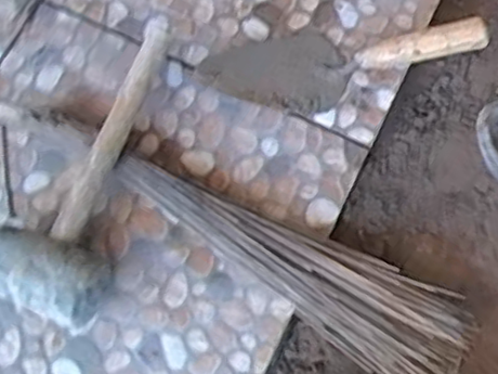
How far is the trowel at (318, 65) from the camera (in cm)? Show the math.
Edge pixels: (219, 91), (485, 22)
True size ~ 28.7 cm
Size in the image = sqrt((485 - 219)**2 + (91 - 22)**2) = 275 px
Focal length ~ 730 px
Distance = focal length * true size / size in the image = 730 * 28.7 / 275 = 76.2 cm
